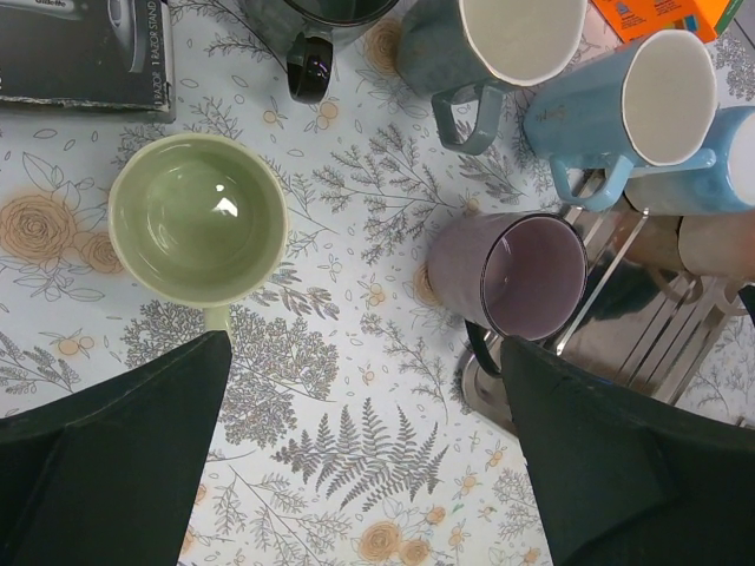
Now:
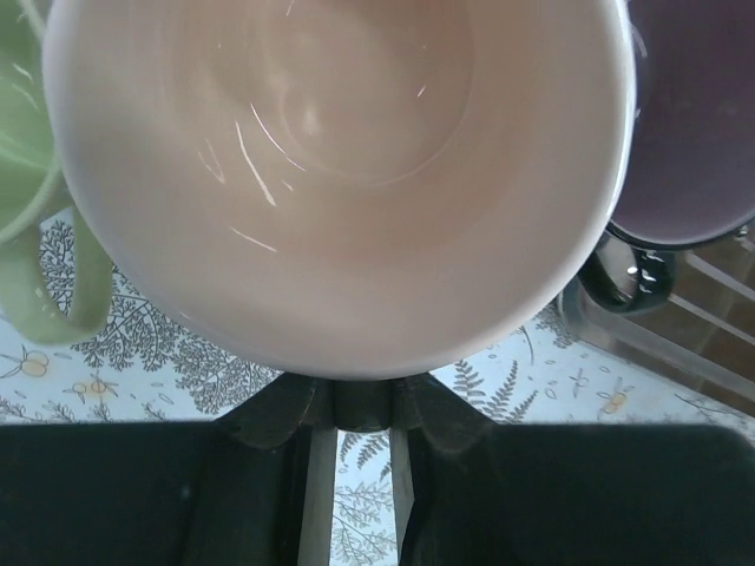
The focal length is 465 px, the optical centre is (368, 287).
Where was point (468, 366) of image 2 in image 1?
[408, 422]
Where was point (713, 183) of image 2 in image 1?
[539, 316]
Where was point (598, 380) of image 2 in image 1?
[486, 440]
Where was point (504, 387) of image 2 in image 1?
[429, 440]
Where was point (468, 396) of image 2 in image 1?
[406, 445]
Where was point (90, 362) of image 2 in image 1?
hidden
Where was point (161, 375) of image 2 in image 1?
hidden
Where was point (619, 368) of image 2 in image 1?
[498, 432]
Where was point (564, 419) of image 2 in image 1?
[464, 468]
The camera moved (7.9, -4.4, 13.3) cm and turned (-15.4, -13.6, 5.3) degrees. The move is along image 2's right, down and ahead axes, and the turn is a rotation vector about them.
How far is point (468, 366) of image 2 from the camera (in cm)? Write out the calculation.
Match in image 1: (408, 422)
Lens distortion: small
With the camera's turn undone = (408, 422) rotated by (15.4, 13.6, -5.3) degrees = (527, 287)
Shift in y = 287 - 366 = -79 px
Pixels from centre = 287 - 287 = 0 px
Depth = (focal length * move down - pixels from centre * move ahead) / shift = (465 * (-4.4) - 0 * 13.3) / (-79) = (-2046 - 0) / (-79) = -2046 / (-79) = 25.9 cm
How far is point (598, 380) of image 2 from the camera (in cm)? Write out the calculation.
Match in image 1: (486, 440)
Lens distortion: small
With the camera's turn undone = (486, 440) rotated by (15.4, 13.6, -5.3) degrees = (614, 300)
Shift in y = 300 - 380 = -80 px
Pixels from centre = 300 - 287 = 13 px
Depth = (focal length * move down - pixels from centre * move ahead) / shift = (465 * (-4.4) - 13 * 13.3) / (-80) = (-2046 - 172.9) / (-80) = -2218.9 / (-80) = 27.7 cm
